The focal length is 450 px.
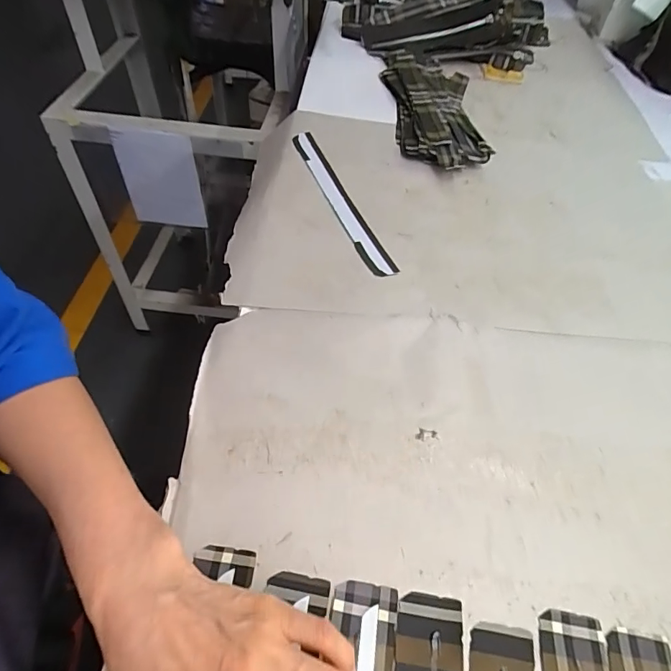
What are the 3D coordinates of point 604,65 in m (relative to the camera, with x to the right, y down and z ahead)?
(0.542, -0.545, 0.897)

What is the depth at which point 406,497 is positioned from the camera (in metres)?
0.324

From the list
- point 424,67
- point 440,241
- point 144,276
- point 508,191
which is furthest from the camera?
point 144,276

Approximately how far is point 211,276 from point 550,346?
1179mm

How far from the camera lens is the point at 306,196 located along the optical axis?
1.730 feet

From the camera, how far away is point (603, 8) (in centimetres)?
100.6

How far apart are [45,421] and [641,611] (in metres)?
0.407

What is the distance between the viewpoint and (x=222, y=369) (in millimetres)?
375

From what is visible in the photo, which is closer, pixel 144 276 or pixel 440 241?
pixel 440 241

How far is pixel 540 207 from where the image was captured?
22.57 inches

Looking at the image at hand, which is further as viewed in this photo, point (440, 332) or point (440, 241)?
point (440, 241)

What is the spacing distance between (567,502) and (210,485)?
265 mm

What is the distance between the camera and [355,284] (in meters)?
0.447

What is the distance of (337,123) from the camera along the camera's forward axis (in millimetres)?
643

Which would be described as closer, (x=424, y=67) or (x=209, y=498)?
(x=209, y=498)

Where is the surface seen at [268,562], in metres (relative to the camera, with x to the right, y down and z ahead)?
(-0.044, 0.148, 0.289)

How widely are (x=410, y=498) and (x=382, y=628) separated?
0.083m

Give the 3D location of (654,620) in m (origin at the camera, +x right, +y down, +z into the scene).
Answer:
(0.210, 0.188, 0.294)

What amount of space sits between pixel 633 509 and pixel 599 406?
8.8cm

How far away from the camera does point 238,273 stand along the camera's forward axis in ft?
1.450

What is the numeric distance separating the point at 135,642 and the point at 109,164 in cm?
91.7

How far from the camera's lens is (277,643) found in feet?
0.735

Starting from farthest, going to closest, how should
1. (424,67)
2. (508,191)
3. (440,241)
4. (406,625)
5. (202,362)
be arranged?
(424,67) → (508,191) → (440,241) → (202,362) → (406,625)
